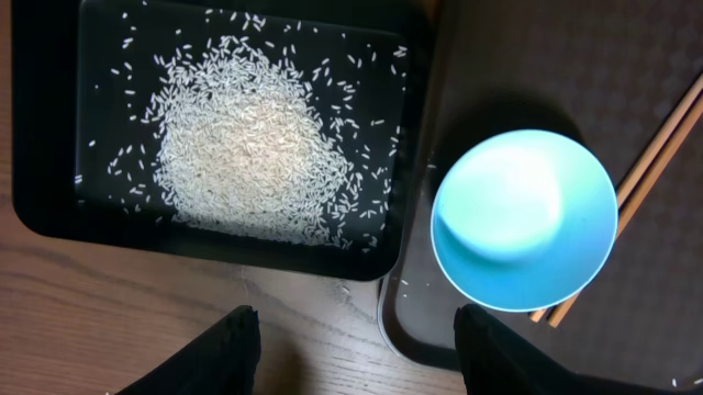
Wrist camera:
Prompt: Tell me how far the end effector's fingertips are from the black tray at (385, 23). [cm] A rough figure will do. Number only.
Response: 23

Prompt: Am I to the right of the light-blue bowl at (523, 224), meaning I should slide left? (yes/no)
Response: no

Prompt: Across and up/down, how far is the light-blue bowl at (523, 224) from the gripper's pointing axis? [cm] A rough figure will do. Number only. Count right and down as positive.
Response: 13, 7

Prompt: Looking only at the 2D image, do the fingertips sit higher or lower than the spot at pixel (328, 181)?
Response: lower

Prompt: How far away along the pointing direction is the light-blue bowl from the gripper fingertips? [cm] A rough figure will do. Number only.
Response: 17

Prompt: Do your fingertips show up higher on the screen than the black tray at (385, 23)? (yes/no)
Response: no

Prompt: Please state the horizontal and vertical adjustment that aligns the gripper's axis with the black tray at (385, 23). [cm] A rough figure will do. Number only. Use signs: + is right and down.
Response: 2, -7

